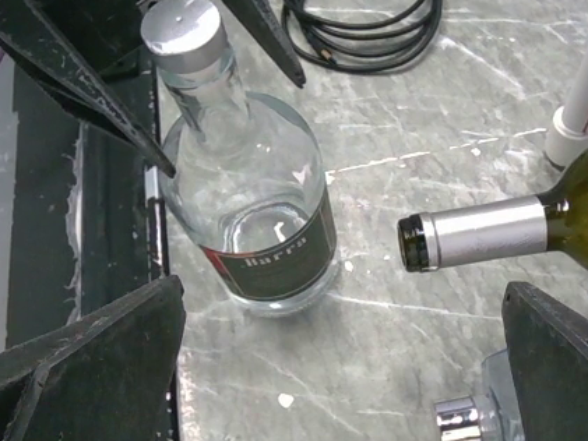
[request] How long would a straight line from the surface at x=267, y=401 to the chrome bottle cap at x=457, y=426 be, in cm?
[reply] The distance is about 14.7 cm.
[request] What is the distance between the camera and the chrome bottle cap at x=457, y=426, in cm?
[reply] Estimated at 31.2 cm.
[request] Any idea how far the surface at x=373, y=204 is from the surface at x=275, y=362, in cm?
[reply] About 14.2 cm, straight-line.
